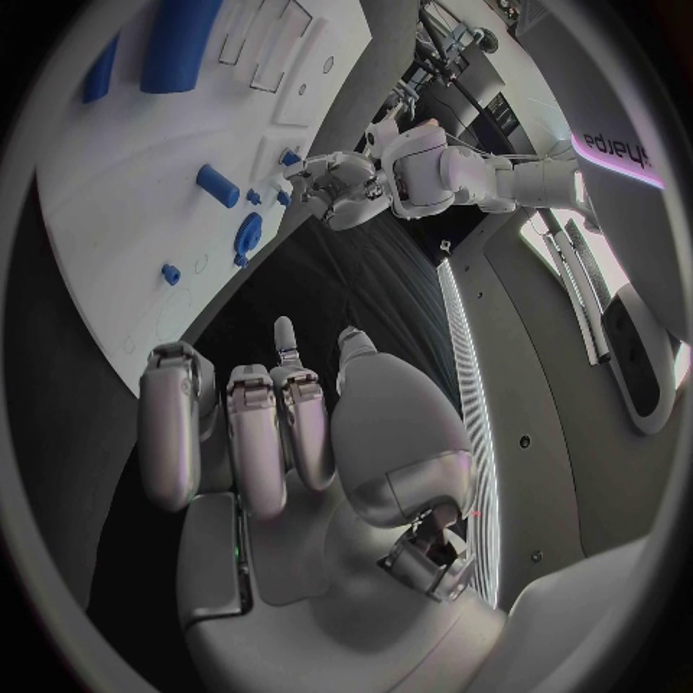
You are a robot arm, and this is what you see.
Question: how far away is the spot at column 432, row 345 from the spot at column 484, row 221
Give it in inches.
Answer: 83.1 in

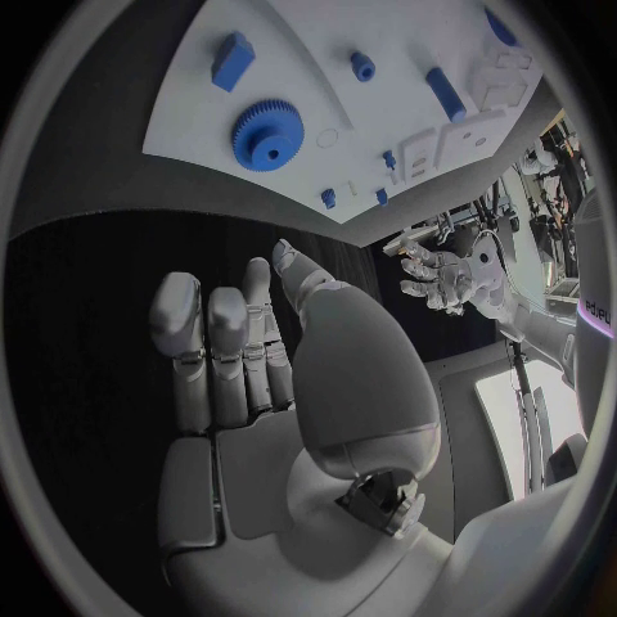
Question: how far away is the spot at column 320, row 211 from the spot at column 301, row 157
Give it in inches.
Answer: 5.6 in

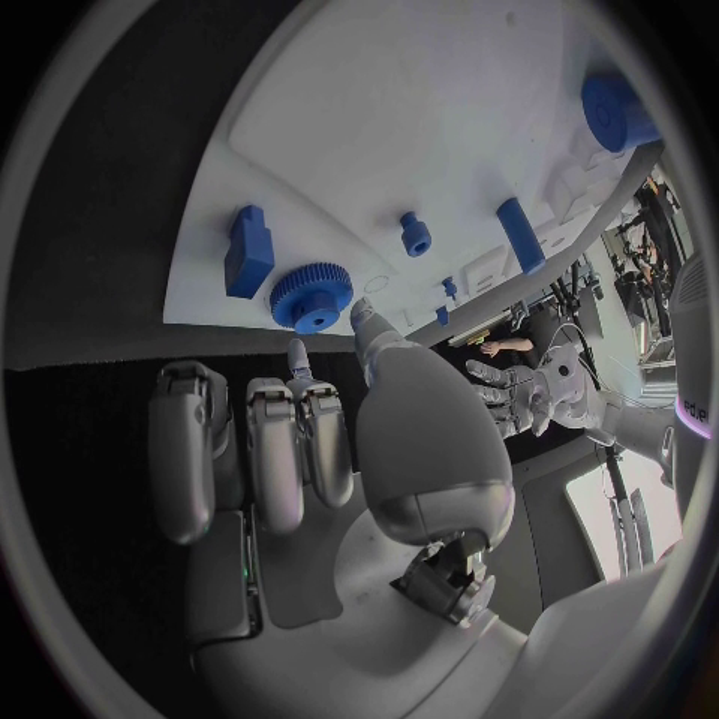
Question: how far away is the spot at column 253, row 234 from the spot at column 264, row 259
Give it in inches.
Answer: 0.4 in

